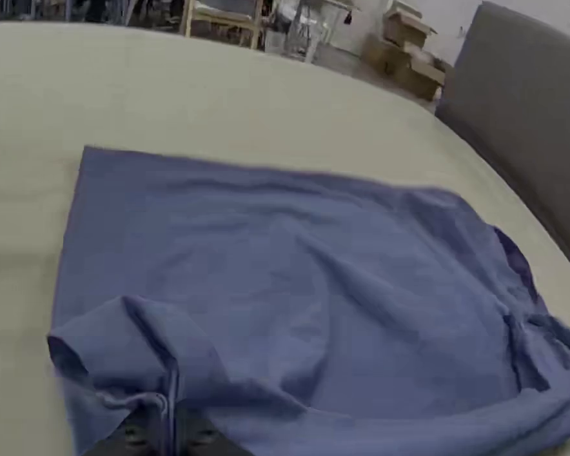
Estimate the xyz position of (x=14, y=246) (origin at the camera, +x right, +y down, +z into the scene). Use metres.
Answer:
(-0.228, 0.013, 0.253)

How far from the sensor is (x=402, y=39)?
18.185 ft

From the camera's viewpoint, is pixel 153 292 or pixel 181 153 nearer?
pixel 153 292

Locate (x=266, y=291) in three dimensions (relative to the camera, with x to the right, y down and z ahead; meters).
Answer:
(-0.014, 0.050, 0.286)

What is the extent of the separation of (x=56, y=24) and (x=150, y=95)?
702mm

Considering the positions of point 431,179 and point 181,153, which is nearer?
point 181,153

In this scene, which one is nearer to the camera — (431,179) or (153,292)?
(153,292)

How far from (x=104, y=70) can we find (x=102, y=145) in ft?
1.078

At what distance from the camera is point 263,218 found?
0.397 metres

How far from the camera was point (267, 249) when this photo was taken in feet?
1.049

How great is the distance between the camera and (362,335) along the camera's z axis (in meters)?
0.322

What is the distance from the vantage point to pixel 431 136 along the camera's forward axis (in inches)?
40.51

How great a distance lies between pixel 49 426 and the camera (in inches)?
6.61

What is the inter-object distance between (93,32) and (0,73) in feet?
1.511

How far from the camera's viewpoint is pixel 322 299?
1.093 ft

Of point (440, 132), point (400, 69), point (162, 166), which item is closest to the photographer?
point (162, 166)

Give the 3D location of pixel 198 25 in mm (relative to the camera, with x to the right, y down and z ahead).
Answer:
(-635, -1784, 2865)

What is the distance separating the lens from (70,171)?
1.170 ft

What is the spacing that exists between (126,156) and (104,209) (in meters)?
0.109

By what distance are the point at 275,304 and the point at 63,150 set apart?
1.029 ft

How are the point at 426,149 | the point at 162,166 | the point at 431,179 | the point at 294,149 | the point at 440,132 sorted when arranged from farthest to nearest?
the point at 440,132, the point at 426,149, the point at 431,179, the point at 294,149, the point at 162,166

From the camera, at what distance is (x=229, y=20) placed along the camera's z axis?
2.558 metres

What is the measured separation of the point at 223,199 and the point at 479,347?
0.328m
